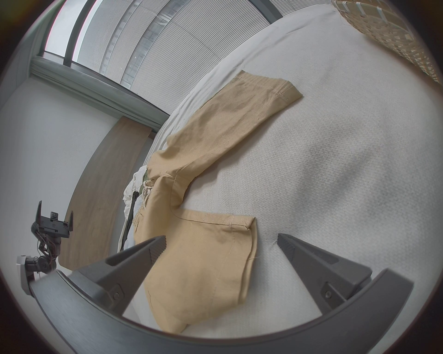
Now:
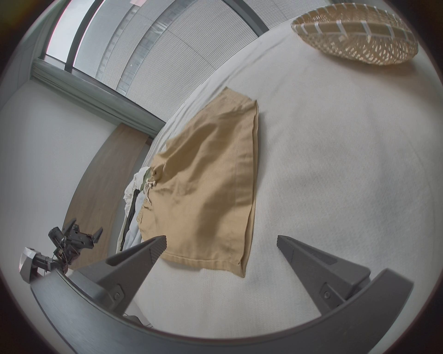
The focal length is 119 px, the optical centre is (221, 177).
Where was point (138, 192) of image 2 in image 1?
[137, 195]
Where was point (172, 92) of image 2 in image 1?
[177, 83]
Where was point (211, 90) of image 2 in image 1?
[221, 77]
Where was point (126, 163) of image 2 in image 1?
[127, 159]
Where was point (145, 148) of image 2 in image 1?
[147, 142]
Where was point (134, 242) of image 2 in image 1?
hidden
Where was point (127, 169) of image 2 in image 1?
[129, 166]
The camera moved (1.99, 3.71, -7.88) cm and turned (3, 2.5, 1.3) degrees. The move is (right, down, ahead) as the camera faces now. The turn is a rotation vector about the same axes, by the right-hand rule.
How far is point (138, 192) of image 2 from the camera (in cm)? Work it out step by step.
Match in image 1: (137, 195)
Lens distortion: too large to triangulate
Depth: about 54.1 cm
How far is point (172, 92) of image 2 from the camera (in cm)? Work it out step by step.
Match in image 1: (177, 83)
Lens distortion: too large to triangulate
Depth: about 105.1 cm
